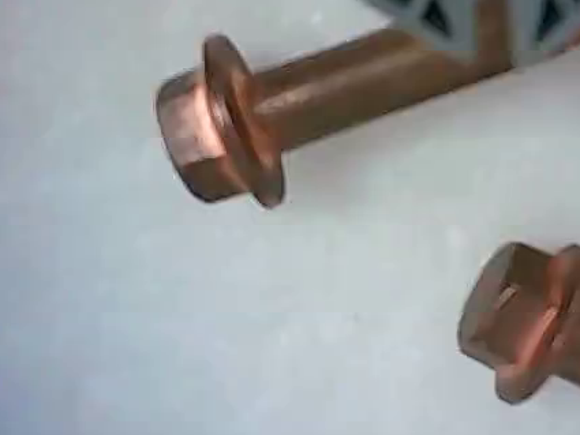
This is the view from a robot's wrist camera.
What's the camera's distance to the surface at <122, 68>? Roughly 16.9 cm.
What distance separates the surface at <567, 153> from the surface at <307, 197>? Approximately 7.5 cm.
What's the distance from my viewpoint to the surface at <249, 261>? The depth is 16.3 cm.
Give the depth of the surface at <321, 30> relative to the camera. Somewhere near 17.6 cm.
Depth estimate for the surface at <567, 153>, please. The camera is 17.5 cm from the surface at <567, 153>.
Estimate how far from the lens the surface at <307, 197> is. About 16.7 cm.
